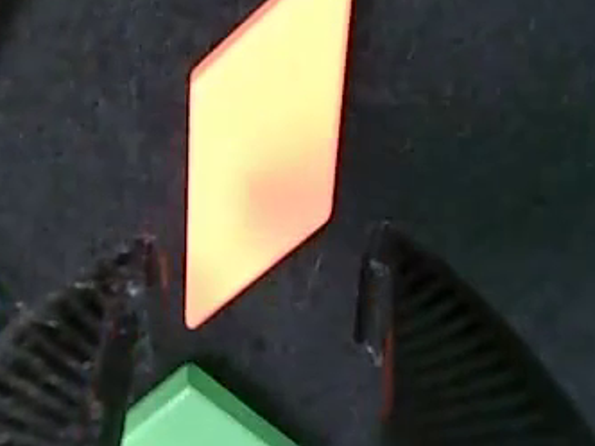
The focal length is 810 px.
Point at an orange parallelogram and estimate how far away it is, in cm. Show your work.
Pixel: (267, 86)
Edges: (190, 121), (338, 135)
Apparent size = √((338 − 190)² + (135 − 121)²) = 149 px
Actual size ≈ 2.7 cm
Distance = focal length × actual size / apparent size = 810 × 2.7 / 149 = 14.7 cm
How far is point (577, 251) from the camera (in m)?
0.16
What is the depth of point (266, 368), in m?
0.17
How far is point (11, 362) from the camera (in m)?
0.10
